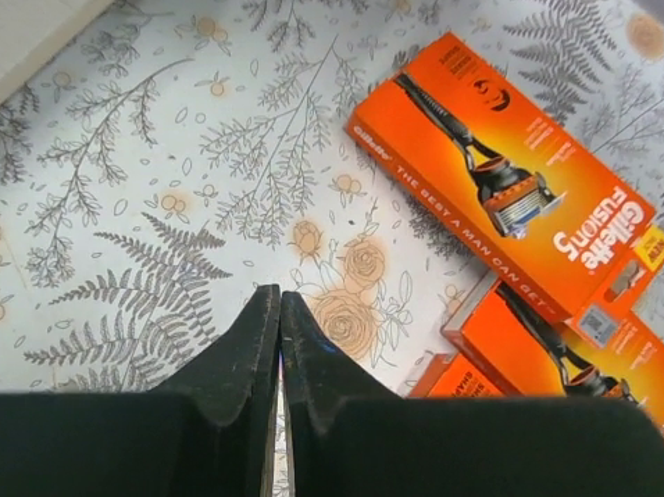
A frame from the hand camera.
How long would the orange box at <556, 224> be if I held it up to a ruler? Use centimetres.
About 19.8 centimetres, I think.
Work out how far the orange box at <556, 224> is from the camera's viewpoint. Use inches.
Depth: 12.8 inches.
